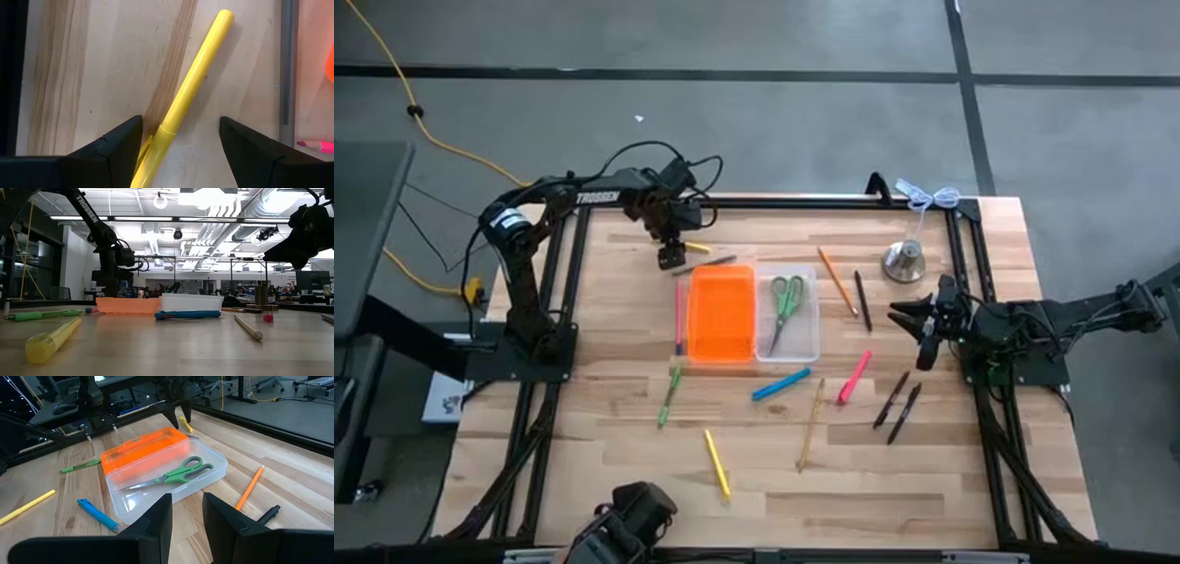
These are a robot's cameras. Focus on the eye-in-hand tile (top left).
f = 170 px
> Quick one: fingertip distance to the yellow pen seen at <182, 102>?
1.0 inches away.
